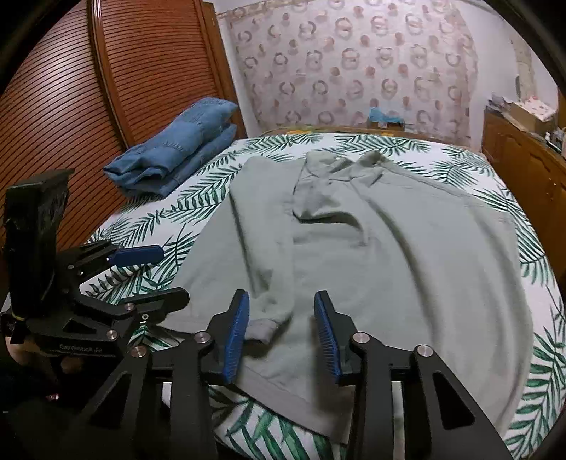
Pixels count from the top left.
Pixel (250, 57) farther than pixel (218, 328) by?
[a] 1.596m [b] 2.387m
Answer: a
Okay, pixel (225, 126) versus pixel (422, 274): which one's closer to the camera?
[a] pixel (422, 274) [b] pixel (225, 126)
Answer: a
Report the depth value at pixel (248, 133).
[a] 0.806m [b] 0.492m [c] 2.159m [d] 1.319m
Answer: c
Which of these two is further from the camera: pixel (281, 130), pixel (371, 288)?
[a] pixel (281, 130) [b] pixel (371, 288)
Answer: a
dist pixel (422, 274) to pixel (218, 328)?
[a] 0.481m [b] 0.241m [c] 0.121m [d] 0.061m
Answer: c
